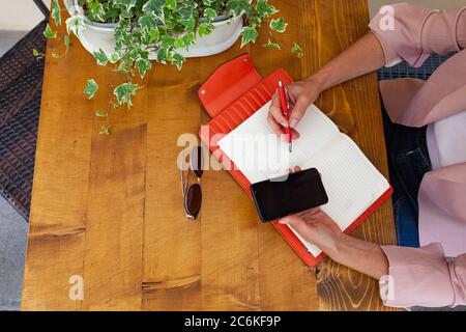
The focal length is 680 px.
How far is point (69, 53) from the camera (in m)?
1.465
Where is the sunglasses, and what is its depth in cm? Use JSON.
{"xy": [195, 188], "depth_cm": 138.4}
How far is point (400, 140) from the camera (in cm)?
163.4
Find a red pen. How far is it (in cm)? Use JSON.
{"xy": [285, 113], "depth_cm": 137.2}
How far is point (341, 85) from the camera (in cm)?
147.4
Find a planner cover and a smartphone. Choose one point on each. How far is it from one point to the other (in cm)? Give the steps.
Planner cover: pixel (238, 108), depth ≈ 143.6 cm
Smartphone: pixel (289, 194), depth ≈ 135.8 cm
Gap across the image ≈ 20.5 cm
Depth gap = 143.6 - 135.8 = 7.8 cm
Straight-line distance = sqrt(gap across the image^2 + depth gap^2) = sqrt(20.5^2 + 7.8^2) = 21.9 cm
